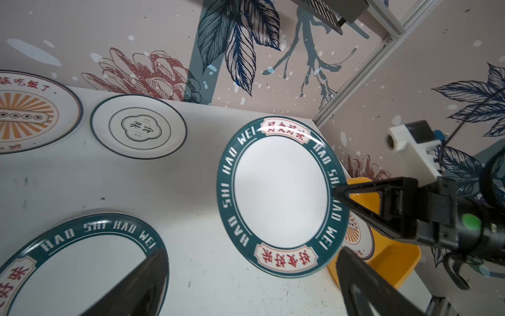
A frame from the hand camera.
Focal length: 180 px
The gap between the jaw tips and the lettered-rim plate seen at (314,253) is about 14.7 centimetres.
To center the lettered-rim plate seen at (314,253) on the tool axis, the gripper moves 7.5 centimetres right and 10.2 centimetres down.
